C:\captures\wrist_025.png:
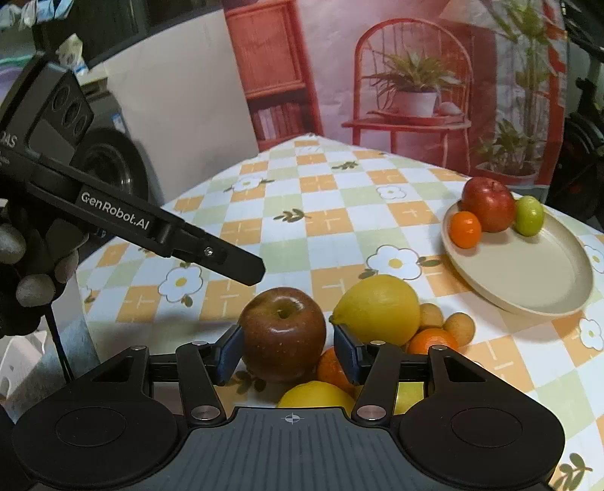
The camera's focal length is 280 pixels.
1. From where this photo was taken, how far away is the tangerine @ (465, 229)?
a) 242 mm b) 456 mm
a
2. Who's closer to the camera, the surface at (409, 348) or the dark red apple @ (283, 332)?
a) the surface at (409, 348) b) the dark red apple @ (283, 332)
b
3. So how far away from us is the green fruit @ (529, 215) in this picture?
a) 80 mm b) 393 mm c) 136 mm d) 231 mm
d
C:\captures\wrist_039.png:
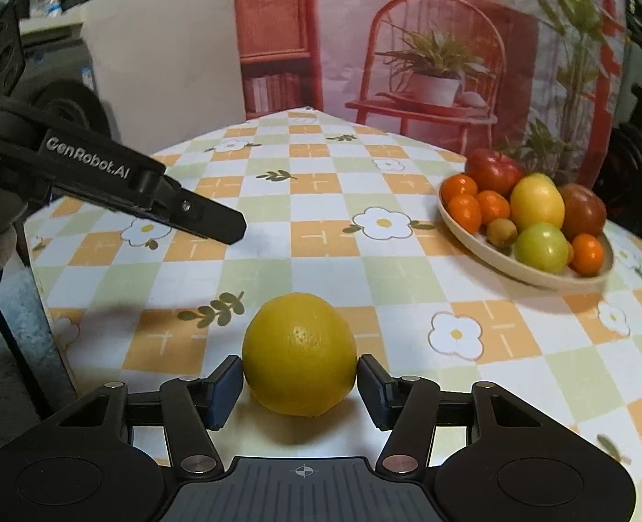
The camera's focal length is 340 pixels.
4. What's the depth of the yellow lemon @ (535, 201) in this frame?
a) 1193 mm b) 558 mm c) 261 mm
c
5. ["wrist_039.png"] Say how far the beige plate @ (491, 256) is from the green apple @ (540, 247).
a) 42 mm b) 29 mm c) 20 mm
a
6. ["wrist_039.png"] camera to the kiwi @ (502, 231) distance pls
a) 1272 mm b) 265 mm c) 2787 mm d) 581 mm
b
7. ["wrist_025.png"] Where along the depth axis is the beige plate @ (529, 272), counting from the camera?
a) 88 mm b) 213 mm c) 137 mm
b
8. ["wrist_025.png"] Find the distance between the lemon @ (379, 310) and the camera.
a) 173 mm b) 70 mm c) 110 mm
a
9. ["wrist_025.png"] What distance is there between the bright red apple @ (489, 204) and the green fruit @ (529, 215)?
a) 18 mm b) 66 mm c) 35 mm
b
